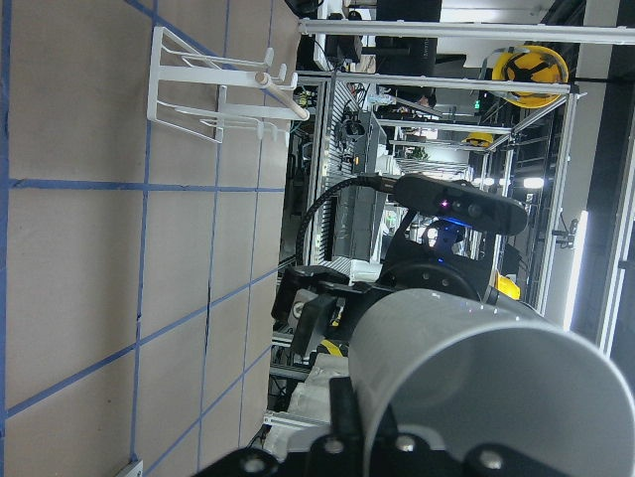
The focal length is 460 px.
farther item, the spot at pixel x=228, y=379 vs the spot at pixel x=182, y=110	spot at pixel x=228, y=379
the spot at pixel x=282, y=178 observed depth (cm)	132.3
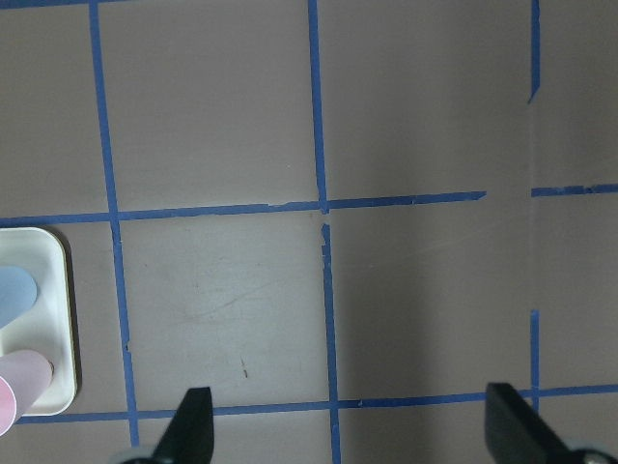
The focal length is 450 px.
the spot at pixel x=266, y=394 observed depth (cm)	53.5
